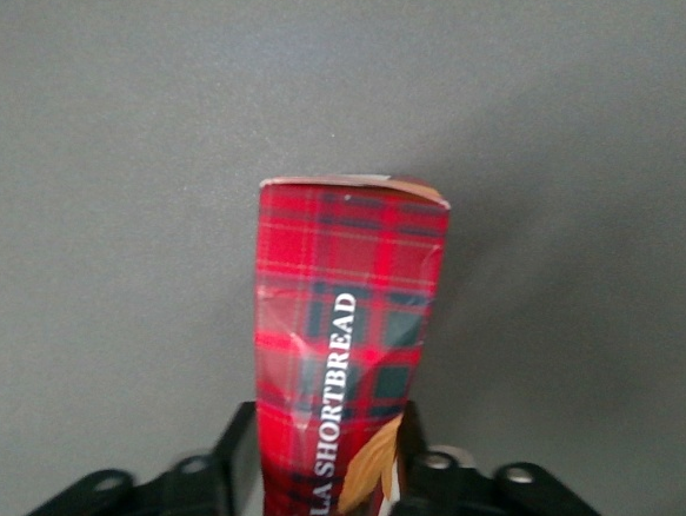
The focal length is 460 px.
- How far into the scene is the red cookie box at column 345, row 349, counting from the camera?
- Around 0.116 metres.
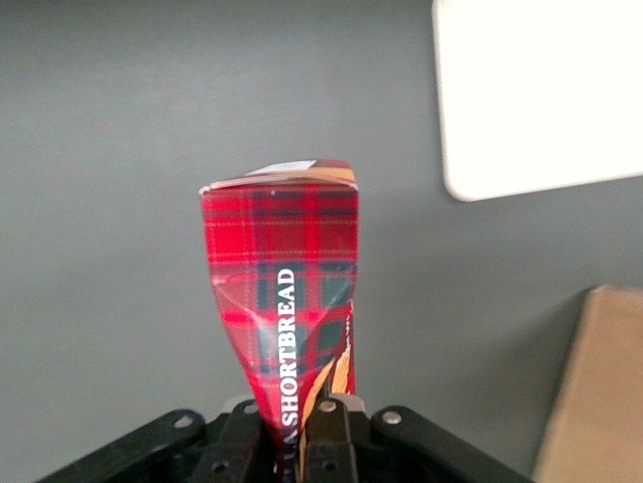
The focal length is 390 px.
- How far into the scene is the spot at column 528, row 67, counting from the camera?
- Around 0.479 metres.
